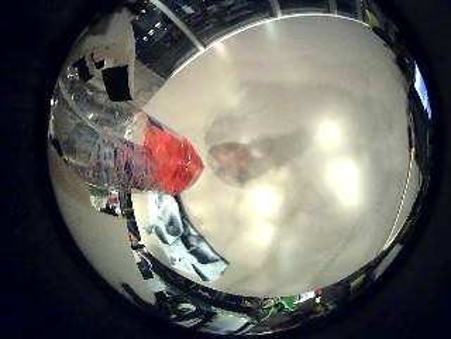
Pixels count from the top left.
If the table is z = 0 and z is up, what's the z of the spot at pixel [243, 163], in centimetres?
It's 0.0 centimeters up.
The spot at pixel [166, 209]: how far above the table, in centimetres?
Its height is 2.2 centimeters.
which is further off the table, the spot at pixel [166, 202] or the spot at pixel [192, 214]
The spot at pixel [166, 202] is higher.
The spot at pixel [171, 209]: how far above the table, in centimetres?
Its height is 1.7 centimeters.
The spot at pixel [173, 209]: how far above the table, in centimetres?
It's 1.7 centimeters up.
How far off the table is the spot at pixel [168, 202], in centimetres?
It's 2.3 centimeters up.
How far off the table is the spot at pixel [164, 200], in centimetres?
It's 2.6 centimeters up.
